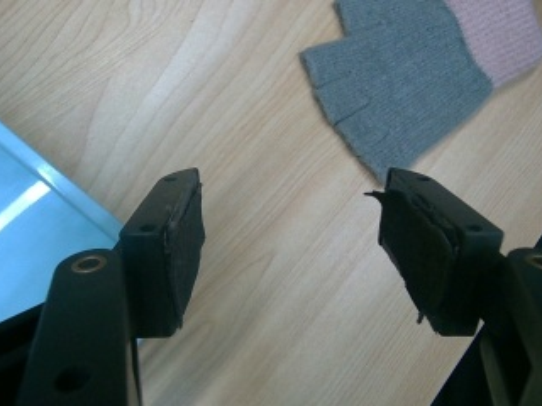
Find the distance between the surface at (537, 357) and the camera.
The camera is 55 millimeters from the surface at (537, 357).
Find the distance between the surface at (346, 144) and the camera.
The camera is 222 millimeters from the surface at (346, 144).
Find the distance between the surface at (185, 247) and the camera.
The camera is 90 millimeters from the surface at (185, 247).
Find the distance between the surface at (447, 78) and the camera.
The camera is 231 millimeters from the surface at (447, 78).
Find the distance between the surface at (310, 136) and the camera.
The camera is 219 millimeters from the surface at (310, 136).
